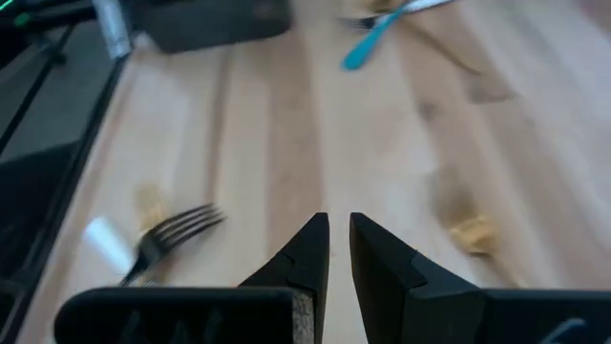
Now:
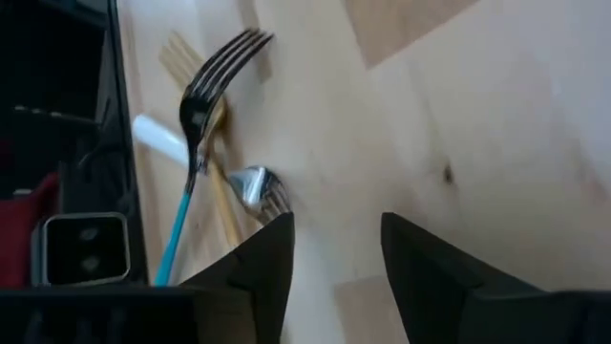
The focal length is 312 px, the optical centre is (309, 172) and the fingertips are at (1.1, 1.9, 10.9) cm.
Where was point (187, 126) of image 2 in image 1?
[141, 253]
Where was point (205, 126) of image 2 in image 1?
[157, 262]
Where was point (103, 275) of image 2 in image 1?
out of view
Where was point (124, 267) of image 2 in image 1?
out of view
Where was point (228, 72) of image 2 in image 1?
[184, 237]
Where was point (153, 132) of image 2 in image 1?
[104, 236]
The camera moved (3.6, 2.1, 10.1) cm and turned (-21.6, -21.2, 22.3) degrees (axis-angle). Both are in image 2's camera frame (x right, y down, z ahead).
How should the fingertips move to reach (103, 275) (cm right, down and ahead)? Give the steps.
Same point in image 1: out of view, so can't triangulate
Depth ≈ 18.4 cm
Right of the camera ≈ -12.4 cm
Down from the camera ≈ 6.2 cm
Offset = (right, down, depth) - fingertips = (-12.4, 6.2, 18.4) - (1.1, 1.9, 10.9) = (-13.5, 4.3, 7.5) cm
Between the fingers? no
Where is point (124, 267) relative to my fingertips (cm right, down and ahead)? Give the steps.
Same point in image 1: out of view, so can't triangulate
Depth ≈ 19.3 cm
Right of the camera ≈ -11.6 cm
Down from the camera ≈ 5.9 cm
Offset = (right, down, depth) - fingertips = (-11.6, 5.9, 19.3) - (1.1, 1.9, 10.9) = (-12.7, 4.0, 8.4) cm
Between the fingers? no
